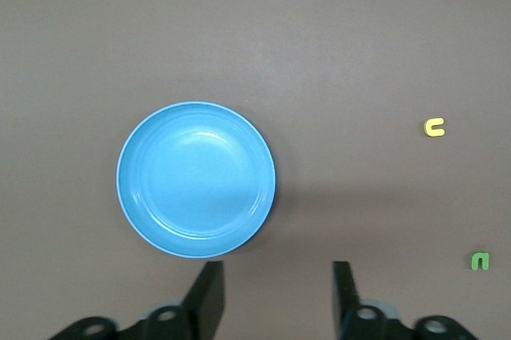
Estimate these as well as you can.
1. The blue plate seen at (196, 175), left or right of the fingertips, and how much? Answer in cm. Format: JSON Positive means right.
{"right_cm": -12.5}
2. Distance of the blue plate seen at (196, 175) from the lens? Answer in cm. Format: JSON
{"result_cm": 49.0}
